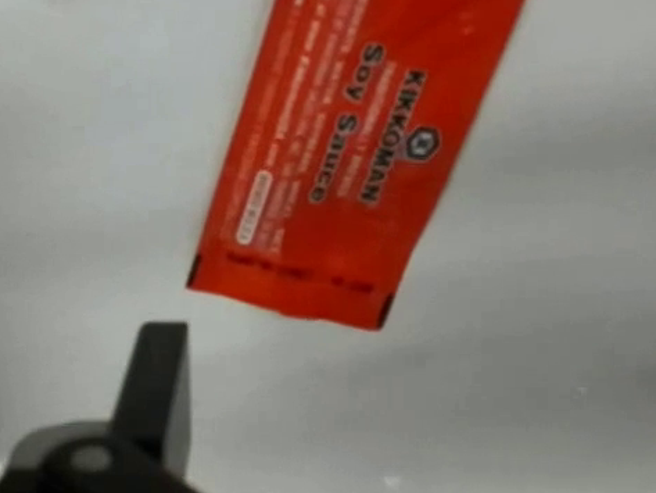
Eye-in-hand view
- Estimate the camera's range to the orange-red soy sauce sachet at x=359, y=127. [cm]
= 20.2
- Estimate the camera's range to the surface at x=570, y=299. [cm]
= 23.4
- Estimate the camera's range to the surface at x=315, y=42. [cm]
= 19.1
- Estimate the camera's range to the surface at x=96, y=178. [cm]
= 20.4
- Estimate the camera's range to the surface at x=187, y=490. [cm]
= 10.9
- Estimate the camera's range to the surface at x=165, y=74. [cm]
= 19.4
